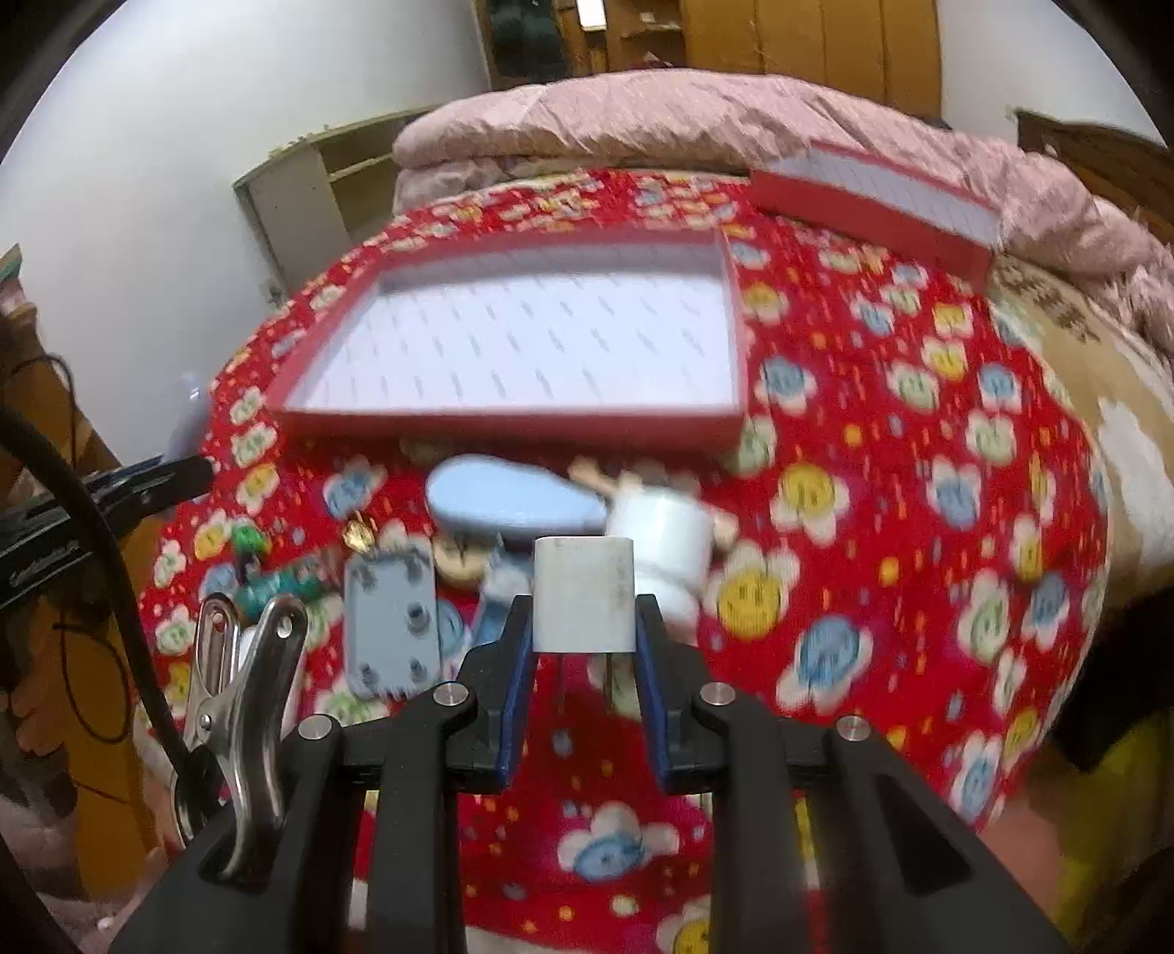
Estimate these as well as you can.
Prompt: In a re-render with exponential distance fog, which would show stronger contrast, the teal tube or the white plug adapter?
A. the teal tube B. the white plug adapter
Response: B

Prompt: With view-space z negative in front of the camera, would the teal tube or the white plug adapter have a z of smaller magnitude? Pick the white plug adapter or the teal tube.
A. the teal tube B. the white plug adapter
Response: B

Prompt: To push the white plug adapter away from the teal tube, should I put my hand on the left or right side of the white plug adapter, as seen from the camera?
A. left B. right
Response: A

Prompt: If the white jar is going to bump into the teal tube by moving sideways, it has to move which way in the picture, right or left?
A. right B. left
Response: B

